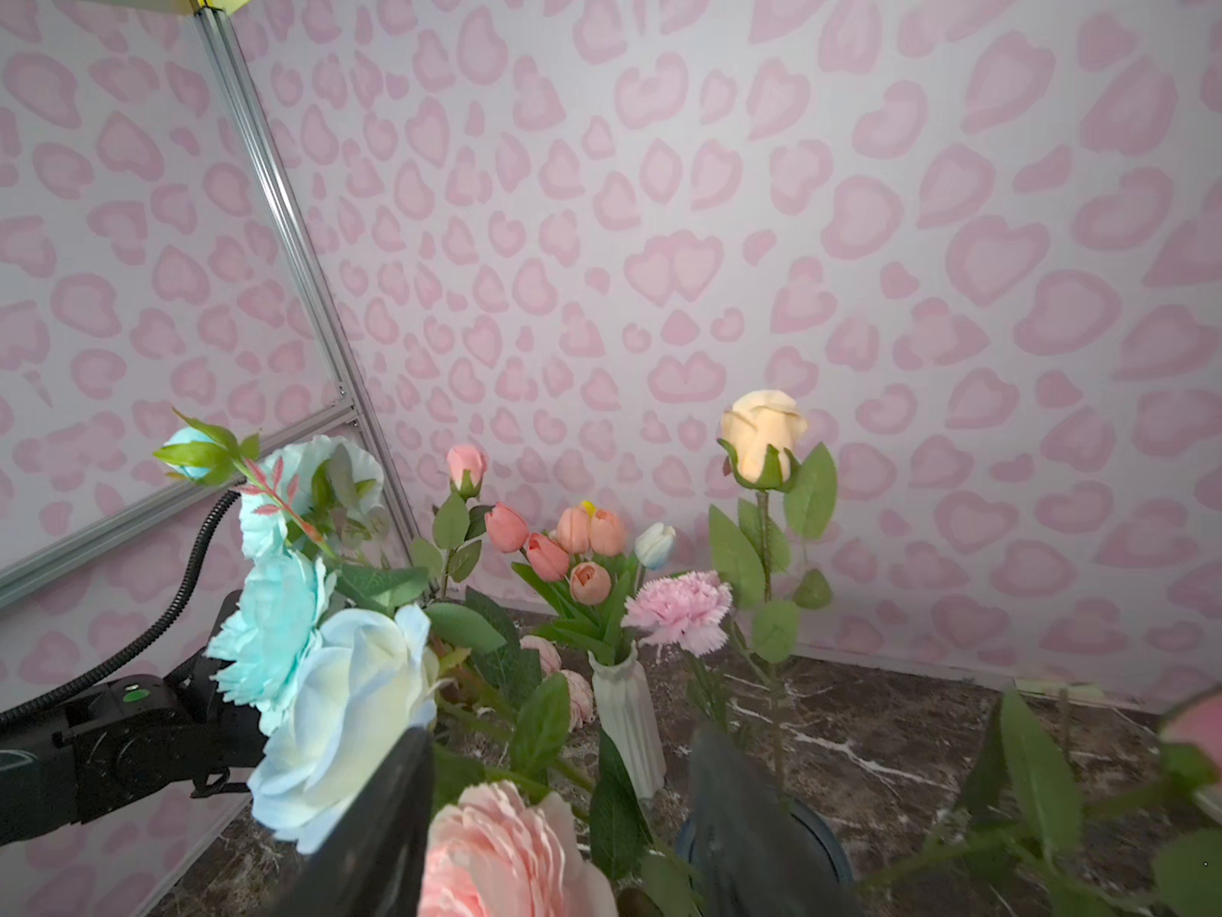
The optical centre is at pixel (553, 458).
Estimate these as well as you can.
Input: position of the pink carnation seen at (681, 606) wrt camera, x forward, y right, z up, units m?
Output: (0.319, 0.078, -0.085)
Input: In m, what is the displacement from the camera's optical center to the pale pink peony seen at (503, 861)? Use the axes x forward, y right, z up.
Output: (0.166, -0.017, -0.121)
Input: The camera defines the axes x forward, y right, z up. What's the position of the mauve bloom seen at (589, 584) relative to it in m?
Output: (0.424, 0.028, -0.095)
